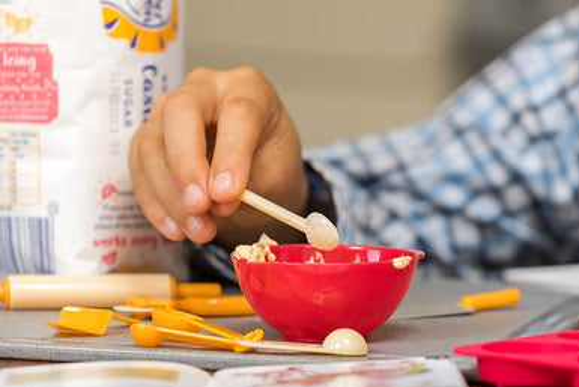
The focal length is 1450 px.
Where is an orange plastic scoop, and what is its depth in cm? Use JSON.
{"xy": [86, 319], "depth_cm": 72.2}
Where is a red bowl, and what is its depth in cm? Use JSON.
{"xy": [325, 288], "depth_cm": 69.6}
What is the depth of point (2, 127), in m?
0.84
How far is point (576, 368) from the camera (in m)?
0.61
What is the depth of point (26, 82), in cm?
83.6
